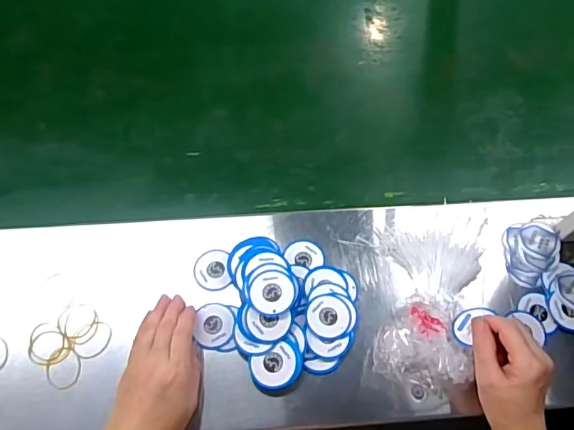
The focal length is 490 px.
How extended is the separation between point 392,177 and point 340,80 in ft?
0.541

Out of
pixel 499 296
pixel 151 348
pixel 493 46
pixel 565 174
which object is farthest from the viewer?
pixel 493 46

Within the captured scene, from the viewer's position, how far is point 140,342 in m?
0.480

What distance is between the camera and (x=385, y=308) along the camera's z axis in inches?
20.58

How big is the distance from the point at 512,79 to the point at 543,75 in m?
0.048

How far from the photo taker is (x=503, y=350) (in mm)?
448

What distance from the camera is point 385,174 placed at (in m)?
0.627

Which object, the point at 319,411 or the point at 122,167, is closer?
the point at 319,411

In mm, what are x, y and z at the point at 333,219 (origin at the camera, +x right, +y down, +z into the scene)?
(55, 6, 572)

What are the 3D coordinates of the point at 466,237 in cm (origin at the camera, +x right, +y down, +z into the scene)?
(20.7, 2.6, 55.8)

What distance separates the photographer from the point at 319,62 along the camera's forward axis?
2.295 feet

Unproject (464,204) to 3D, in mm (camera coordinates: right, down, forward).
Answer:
(213, -13, 578)

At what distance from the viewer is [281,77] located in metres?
0.689

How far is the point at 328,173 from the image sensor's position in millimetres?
628

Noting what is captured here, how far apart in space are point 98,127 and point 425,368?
519 mm

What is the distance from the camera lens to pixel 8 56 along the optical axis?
715mm

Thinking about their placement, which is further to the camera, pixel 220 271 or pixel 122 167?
pixel 122 167

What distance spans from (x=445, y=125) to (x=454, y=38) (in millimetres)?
159

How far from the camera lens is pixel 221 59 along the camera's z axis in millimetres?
709

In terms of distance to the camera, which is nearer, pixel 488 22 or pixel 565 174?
pixel 565 174

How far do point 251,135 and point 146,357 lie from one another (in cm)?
31.5

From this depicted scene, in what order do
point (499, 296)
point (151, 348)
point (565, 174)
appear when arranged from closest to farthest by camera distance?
point (151, 348)
point (499, 296)
point (565, 174)

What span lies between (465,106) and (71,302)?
552mm
